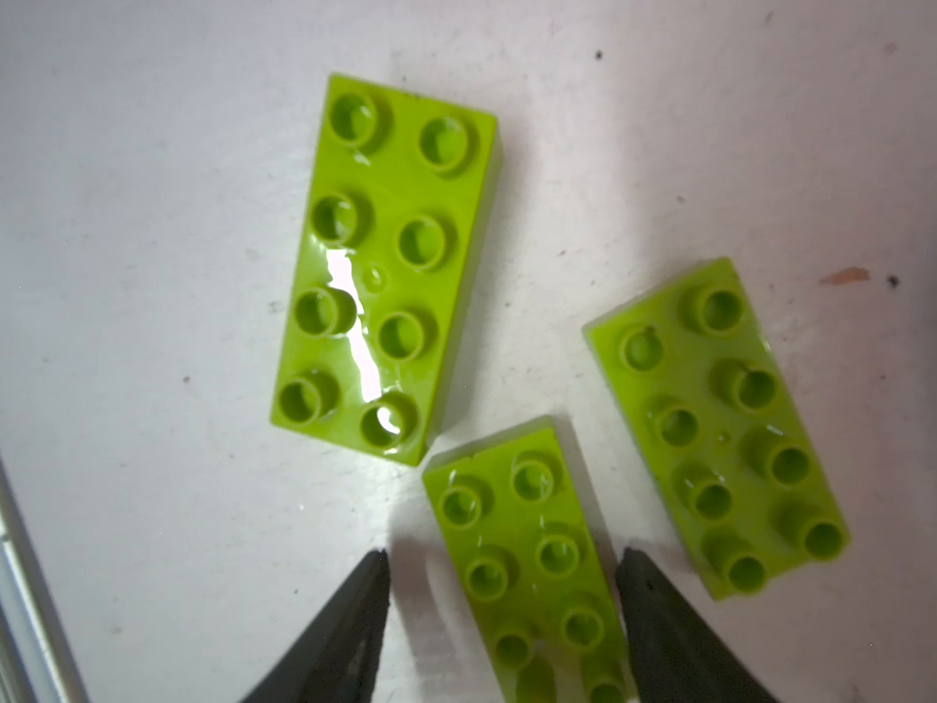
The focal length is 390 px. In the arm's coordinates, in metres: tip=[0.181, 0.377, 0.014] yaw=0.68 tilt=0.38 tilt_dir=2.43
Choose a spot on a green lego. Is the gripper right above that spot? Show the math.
Green lego: pixel (681, 350)
Going straight down, the gripper lands at: (494, 574)
Offset right in the picture ~ 0.038 m
Offset up in the picture ~ 0.052 m
Picture right, in the arm's axes = (cos(yaw), sin(yaw)) = (cos(0.68), sin(0.68)) = (0.778, 0.629)
Picture up, in the arm's axes = (-sin(yaw), cos(yaw)) = (-0.629, 0.778)
Move = offset right * picture right + offset up * picture up = 0.038 * (0.778, 0.629) + 0.052 * (-0.629, 0.778) = (-0.003, 0.064) m
Target = tip + move = (0.181, 0.377) + (-0.003, 0.064) = (0.178, 0.441) m
Length of the move = sqrt((-0.003)**2 + 0.064**2) = 0.064 m
Lined up (within 0.02 m)? 0.064 >= 0.02, so no
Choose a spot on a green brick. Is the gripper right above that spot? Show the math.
Green brick: pixel (498, 487)
Going straight down, the gripper lands at: (494, 574)
Offset right in the picture ~ 0.001 m
Offset up in the picture ~ 0.024 m
Picture right, in the arm's axes = (cos(yaw), sin(yaw)) = (cos(0.68), sin(0.68)) = (0.778, 0.629)
Picture up, in the arm's axes = (-sin(yaw), cos(yaw)) = (-0.629, 0.778)
Move = offset right * picture right + offset up * picture up = 0.001 * (0.778, 0.629) + 0.024 * (-0.629, 0.778) = (-0.014, 0.019) m
Target = tip + move = (0.181, 0.377) + (-0.014, 0.019) = (0.167, 0.396) m
Length of the move = sqrt((-0.014)**2 + 0.019**2) = 0.024 m
Lined up (within 0.02 m)? 0.024 >= 0.02, so no
